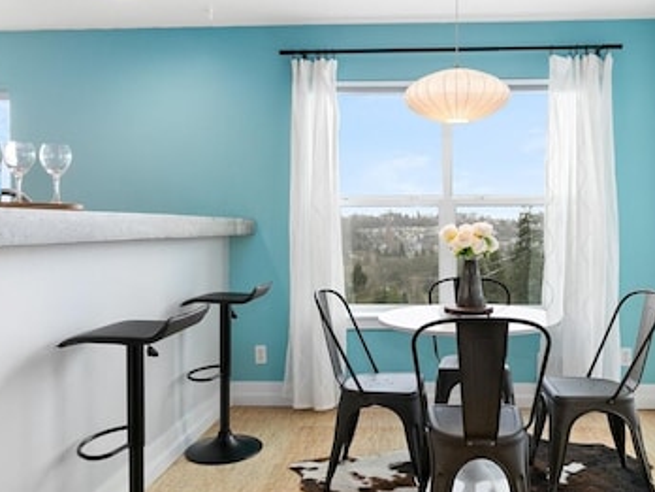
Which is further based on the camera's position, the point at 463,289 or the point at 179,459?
the point at 179,459

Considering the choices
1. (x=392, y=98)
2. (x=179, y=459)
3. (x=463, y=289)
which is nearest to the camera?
(x=463, y=289)

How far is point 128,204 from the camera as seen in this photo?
4.16m

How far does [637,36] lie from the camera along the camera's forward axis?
3507mm

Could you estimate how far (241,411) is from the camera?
389cm

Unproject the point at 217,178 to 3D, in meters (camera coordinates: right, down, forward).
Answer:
(-0.73, -0.47, 4.04)

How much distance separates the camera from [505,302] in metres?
3.78

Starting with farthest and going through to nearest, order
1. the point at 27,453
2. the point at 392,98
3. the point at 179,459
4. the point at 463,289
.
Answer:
the point at 392,98 → the point at 179,459 → the point at 463,289 → the point at 27,453

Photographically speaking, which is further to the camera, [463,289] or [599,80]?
[599,80]

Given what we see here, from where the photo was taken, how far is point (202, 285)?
3.55 meters

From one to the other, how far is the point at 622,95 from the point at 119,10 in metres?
3.23

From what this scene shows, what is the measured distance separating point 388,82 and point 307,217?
1.05 meters

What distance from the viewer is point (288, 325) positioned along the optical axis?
395 centimetres

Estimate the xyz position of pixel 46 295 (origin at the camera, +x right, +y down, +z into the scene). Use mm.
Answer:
(-939, 162, 2100)

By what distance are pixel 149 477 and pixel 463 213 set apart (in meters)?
2.38

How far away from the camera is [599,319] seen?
341cm

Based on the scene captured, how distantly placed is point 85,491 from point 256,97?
2.55 metres

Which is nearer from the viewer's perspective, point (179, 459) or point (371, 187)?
point (179, 459)

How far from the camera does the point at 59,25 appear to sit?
4075 mm

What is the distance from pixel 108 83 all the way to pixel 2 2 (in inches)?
28.5

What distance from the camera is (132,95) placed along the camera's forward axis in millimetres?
4123

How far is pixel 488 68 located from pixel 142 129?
7.80 ft

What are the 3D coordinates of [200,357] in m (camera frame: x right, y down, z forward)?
(-0.72, 0.64, 3.51)
